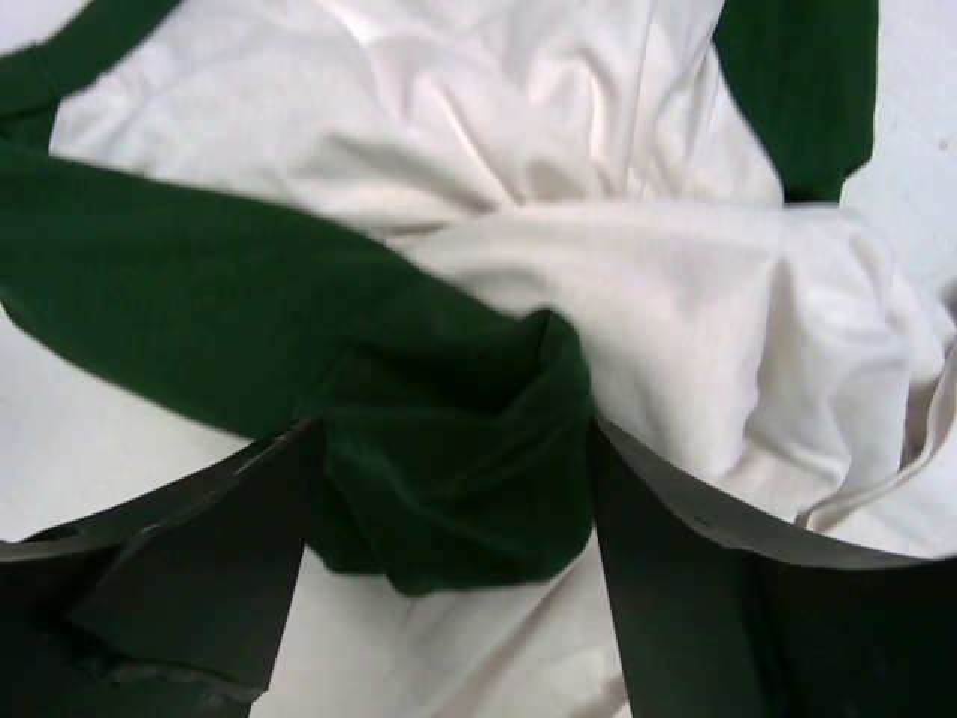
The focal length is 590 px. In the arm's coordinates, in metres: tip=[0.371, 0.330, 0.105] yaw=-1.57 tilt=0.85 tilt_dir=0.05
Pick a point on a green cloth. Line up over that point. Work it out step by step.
Green cloth: pixel (799, 59)
Going straight down, the gripper lands at: (455, 430)
Offset right in the image ≈ 0.116 m
Offset up in the image ≈ 0.126 m
Image right, in the arm's axes = (cos(yaw), sin(yaw)) = (cos(-1.57), sin(-1.57)) = (0.001, -1.000)
Image up, in the arm's axes = (-sin(yaw), cos(yaw)) = (1.000, 0.001)
Move = offset right × image right + offset up × image up = 0.116 × (0.001, -1.000) + 0.126 × (1.000, 0.001) = (0.126, -0.116) m
New position = tip + move = (0.371, 0.330) + (0.126, -0.116) = (0.497, 0.214) m
Length of the move = √(0.126² + (-0.116)²) = 0.171 m
Lined up already (within 0.02 m)? 0.171 ≥ 0.02, so no
